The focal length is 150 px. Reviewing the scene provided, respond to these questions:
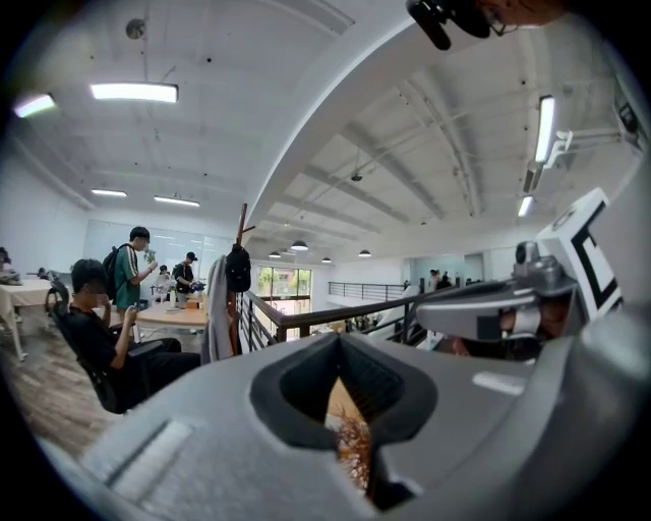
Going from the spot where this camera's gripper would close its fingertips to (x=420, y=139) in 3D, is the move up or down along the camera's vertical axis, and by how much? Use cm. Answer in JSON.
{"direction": "up", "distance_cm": 211.7}

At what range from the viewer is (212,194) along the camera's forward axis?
3.51m

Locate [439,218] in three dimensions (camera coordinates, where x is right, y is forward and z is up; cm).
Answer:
(389.5, 469.1, 143.4)

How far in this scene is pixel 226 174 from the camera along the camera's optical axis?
297.8 centimetres

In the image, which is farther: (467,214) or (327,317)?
(467,214)

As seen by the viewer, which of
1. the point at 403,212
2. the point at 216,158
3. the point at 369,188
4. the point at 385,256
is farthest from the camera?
the point at 385,256

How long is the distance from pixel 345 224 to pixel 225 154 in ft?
14.56

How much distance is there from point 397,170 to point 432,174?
3.005 ft

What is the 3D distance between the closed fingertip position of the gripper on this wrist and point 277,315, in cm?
89.5

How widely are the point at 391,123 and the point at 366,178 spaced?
5.178 feet

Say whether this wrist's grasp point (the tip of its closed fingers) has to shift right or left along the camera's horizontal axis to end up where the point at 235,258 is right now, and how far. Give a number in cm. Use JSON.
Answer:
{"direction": "left", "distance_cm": 53.7}

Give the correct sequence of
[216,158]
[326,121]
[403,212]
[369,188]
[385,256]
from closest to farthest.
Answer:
[326,121] < [216,158] < [369,188] < [403,212] < [385,256]

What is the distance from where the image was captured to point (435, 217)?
4925mm

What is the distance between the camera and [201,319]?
1184 mm

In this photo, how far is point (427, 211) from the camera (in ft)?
15.42

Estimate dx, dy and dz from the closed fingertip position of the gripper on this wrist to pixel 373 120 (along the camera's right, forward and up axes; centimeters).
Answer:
(66.2, 173.4, 218.4)

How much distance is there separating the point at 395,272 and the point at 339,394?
5934mm

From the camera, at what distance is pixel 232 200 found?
12.843 feet

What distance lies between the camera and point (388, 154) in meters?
2.52

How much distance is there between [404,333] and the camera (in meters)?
1.72

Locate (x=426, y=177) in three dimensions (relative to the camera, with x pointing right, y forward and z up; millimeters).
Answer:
(2268, 3021, 1910)

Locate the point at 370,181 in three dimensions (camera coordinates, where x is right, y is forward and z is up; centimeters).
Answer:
(101.1, 353.6, 192.6)

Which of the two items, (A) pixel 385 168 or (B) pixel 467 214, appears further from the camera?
(B) pixel 467 214

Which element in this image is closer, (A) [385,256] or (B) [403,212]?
(B) [403,212]

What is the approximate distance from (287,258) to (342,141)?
4.76 m

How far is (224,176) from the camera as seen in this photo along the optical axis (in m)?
3.04

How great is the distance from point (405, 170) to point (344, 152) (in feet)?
4.67
